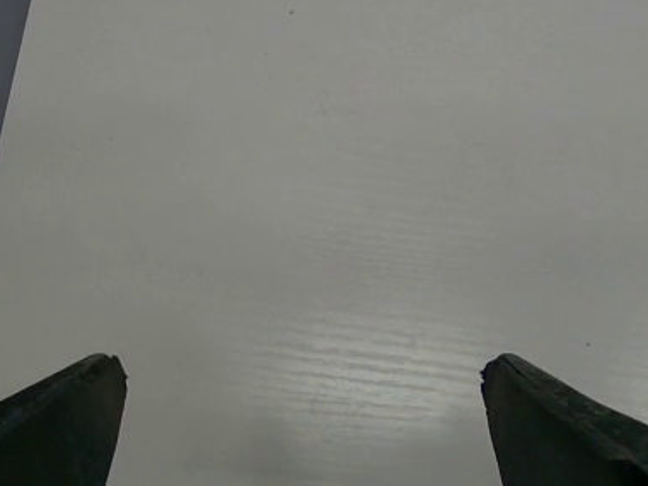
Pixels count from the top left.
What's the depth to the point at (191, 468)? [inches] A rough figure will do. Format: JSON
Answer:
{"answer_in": 9}
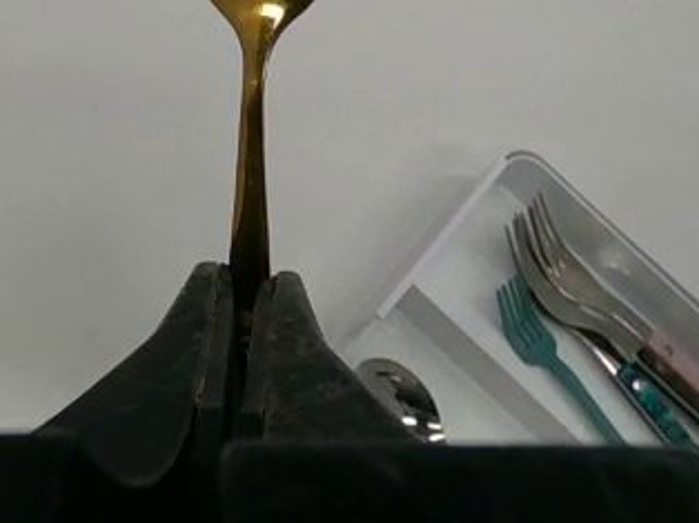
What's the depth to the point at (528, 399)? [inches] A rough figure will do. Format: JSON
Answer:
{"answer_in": 18}
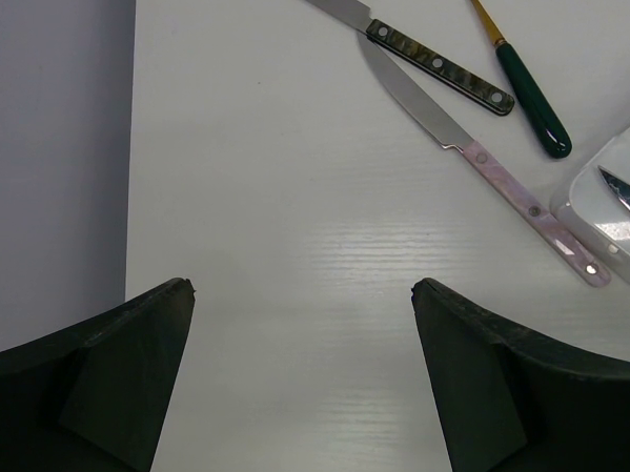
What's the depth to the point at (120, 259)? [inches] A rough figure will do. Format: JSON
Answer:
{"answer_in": 13}
